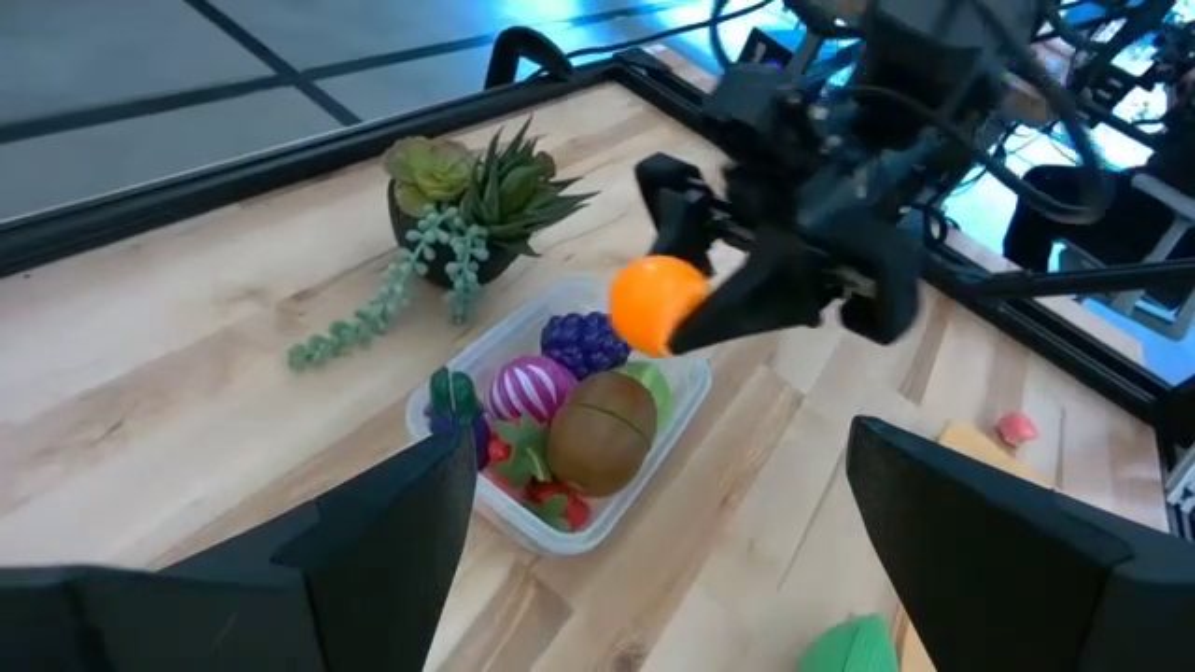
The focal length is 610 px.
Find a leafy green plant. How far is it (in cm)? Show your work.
Position in the image: (516, 202)
Edges: (483, 155), (552, 223)
Apparent size = sqrt((552 - 483)^2 + (223 - 155)^2) = 97 px
Physical size: about 6.2 cm
Depth = focal length * physical size / apparent size = 610 * 6.2 / 97 = 39.0 cm
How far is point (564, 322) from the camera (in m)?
0.389
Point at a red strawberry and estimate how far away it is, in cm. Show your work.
Position in the image: (557, 504)
Edges: (531, 485), (585, 525)
Apparent size = sqrt((585 - 531)^2 + (525 - 485)^2) = 67 px
Physical size: about 3.5 cm
Depth = focal length * physical size / apparent size = 610 * 3.5 / 67 = 31.9 cm
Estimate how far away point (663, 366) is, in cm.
41.0
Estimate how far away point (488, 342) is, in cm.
34.4
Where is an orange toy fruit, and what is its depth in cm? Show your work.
Position in the image: (661, 288)
Edges: (626, 340), (679, 259)
Apparent size = sqrt((679 - 626)^2 + (340 - 259)^2) = 97 px
Physical size: about 4.9 cm
Depth = focal length * physical size / apparent size = 610 * 4.9 / 97 = 30.8 cm
